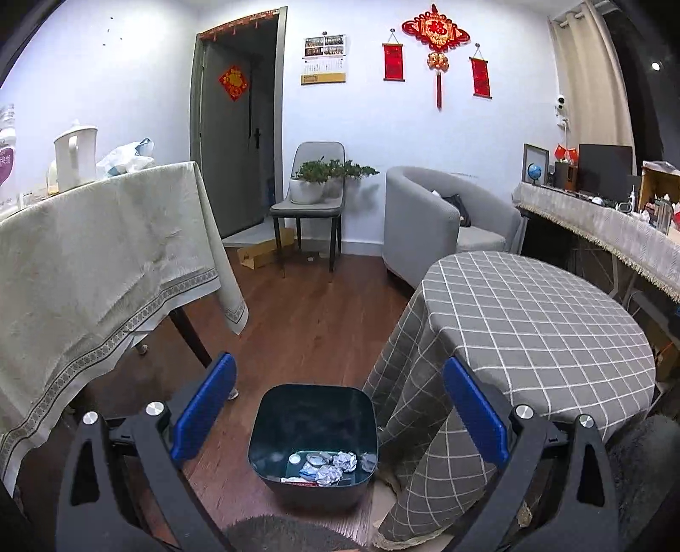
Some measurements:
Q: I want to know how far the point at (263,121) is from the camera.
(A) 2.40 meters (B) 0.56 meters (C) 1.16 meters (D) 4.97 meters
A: (A) 2.40 meters
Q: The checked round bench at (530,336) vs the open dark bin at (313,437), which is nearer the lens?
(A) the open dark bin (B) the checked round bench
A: (B) the checked round bench
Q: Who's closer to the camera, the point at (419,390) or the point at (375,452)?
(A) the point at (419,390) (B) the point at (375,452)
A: (A) the point at (419,390)
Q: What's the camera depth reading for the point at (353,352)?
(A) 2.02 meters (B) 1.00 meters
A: (B) 1.00 meters
